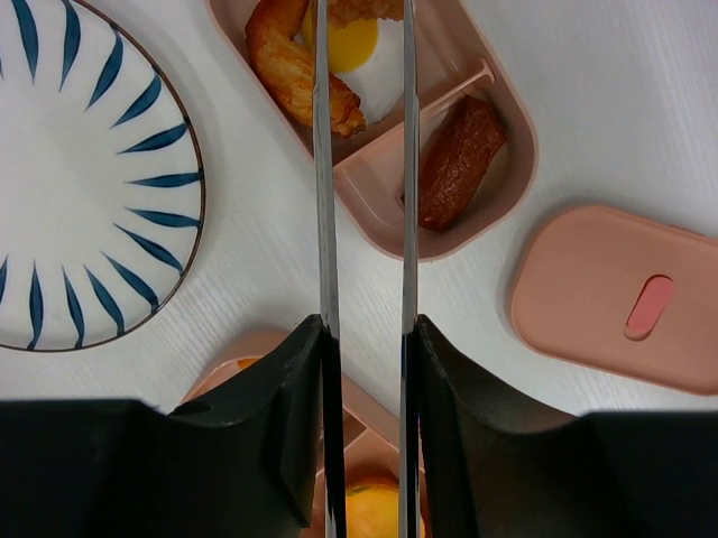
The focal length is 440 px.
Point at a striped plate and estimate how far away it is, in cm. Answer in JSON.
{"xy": [103, 178], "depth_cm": 24.9}
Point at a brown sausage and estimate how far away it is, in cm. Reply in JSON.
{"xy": [472, 135], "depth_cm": 23.4}
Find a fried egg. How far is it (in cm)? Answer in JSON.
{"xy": [365, 49], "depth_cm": 23.2}
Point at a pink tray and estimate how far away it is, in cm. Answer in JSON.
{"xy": [460, 66], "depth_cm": 23.0}
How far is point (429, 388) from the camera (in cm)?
10.6
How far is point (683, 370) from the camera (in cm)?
29.8
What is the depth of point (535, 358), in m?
0.298
